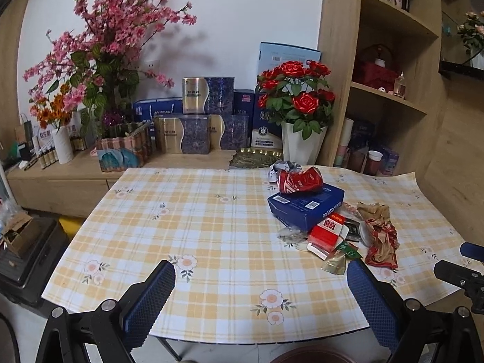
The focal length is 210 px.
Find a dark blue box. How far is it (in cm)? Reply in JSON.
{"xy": [301, 210], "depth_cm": 43.0}
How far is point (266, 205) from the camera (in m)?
0.566
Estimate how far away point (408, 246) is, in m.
0.464
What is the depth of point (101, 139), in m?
0.630
